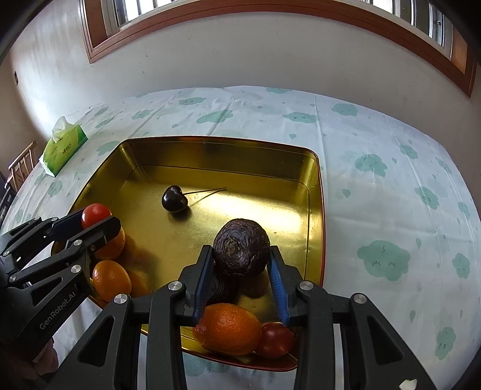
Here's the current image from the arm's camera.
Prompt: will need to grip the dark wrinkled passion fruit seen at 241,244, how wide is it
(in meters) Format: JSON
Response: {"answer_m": 0.035}

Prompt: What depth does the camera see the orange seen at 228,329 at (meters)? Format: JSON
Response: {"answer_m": 0.081}

